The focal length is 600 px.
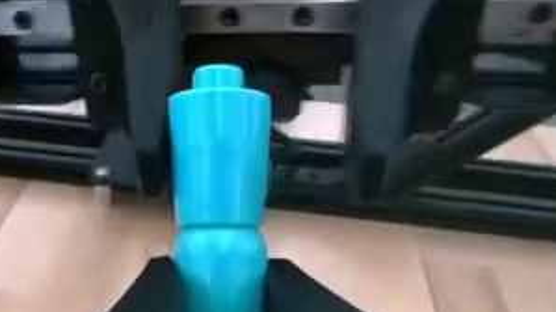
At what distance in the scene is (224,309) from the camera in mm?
101

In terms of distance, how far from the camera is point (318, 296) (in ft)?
0.292

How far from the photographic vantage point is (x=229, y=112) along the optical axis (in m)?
0.108

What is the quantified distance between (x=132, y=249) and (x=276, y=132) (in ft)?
0.524

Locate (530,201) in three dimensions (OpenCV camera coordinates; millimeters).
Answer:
(174, 33, 458)

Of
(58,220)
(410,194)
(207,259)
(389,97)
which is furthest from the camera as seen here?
(410,194)

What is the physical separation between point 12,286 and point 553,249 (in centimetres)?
35.6

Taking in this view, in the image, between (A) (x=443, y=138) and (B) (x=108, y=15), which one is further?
(A) (x=443, y=138)

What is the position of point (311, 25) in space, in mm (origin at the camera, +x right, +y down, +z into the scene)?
(8, -36, 174)

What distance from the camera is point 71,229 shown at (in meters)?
0.386

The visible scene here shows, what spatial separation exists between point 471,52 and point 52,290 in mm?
269

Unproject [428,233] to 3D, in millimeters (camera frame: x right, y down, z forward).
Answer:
(101, 54, 437)

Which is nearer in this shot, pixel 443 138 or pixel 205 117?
pixel 205 117

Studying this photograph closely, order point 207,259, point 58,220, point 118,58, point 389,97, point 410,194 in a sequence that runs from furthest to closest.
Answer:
point 410,194 > point 58,220 > point 118,58 > point 389,97 > point 207,259

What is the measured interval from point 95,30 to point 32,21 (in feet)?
0.073

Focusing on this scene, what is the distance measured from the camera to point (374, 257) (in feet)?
1.335

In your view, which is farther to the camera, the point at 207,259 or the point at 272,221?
the point at 272,221

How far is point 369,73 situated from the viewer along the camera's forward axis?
141 mm

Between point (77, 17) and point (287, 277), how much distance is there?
0.102m

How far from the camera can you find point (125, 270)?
0.361 m

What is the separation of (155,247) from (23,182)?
12.3cm

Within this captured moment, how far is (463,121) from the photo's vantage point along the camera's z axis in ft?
1.340

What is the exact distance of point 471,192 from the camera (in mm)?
455
